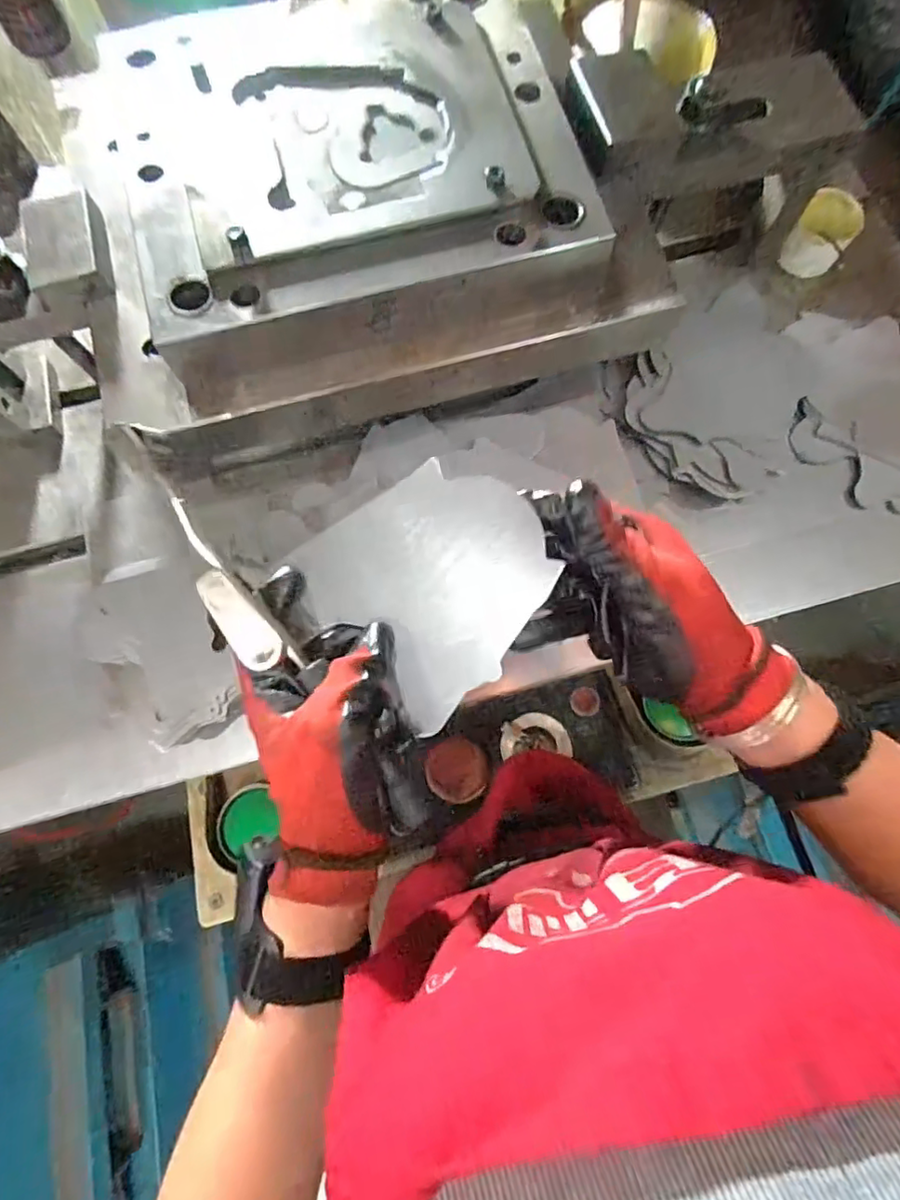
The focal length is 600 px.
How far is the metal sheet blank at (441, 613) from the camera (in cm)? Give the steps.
Edge pixels: (323, 628), (492, 476)
Physical size ≈ 12.6 cm
Size in the image = √((492 - 323)² + (628 - 476)²) = 227 px
Distance from the camera = focal length · physical size / size in the image = 600 · 12.6 / 227 = 33.3 cm
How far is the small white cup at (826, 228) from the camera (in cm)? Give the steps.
Edge pixels: (850, 192), (796, 278)
Physical size ≈ 10.5 cm
Size in the image = √((850 - 796)² + (278 - 192)²) = 102 px
Distance from the camera = focal length · physical size / size in the image = 600 · 10.5 / 102 = 61.8 cm
